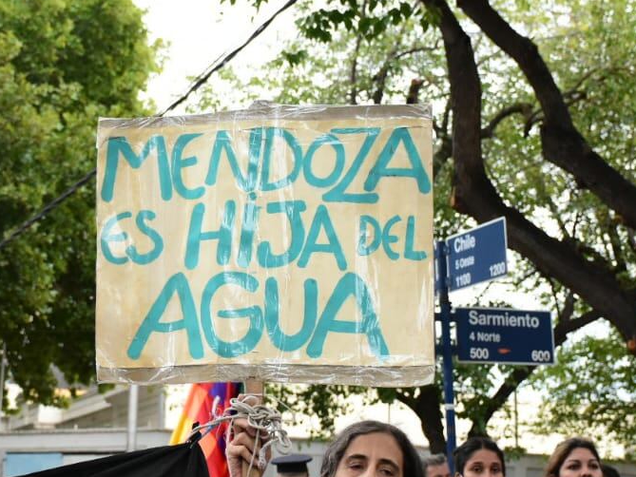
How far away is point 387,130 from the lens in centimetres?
379

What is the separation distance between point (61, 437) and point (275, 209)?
100 feet

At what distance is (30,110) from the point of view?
16.5 meters

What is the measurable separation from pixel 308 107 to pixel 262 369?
0.77 meters

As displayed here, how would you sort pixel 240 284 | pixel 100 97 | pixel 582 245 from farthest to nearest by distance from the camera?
pixel 100 97, pixel 582 245, pixel 240 284

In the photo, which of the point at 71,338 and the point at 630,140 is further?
the point at 71,338

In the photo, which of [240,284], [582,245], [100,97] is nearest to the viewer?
[240,284]

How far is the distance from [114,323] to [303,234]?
0.62 m

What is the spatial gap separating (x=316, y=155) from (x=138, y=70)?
17.7 metres

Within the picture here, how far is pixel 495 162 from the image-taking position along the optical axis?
18254mm

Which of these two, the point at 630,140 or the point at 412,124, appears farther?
the point at 630,140

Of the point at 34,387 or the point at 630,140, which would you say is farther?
the point at 34,387

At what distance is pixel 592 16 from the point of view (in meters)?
17.4

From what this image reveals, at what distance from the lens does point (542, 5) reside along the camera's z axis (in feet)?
59.8

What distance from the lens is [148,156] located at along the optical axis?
3.87 meters

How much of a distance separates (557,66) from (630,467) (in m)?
16.7

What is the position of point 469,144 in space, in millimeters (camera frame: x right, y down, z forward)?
(1207, -750, 10270)

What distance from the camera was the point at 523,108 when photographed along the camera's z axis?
13.4 metres

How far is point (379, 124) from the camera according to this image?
379cm

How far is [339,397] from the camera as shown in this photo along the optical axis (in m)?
21.3

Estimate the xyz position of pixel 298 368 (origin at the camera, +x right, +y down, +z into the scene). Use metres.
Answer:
(-0.06, 0.37, 3.64)

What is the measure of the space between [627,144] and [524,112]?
3.95 m

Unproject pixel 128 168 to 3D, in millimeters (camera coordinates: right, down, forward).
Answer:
(-581, -214, 3890)
